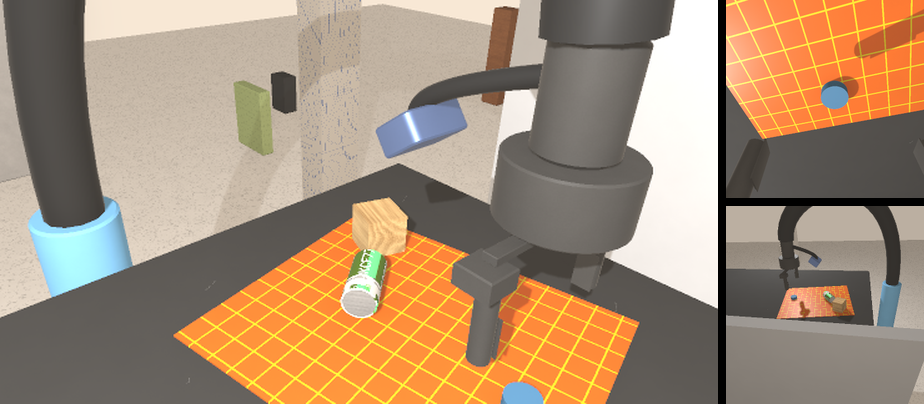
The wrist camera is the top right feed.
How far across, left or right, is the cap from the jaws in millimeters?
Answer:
4 millimeters left
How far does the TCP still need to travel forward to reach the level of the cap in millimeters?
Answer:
around 70 millimeters
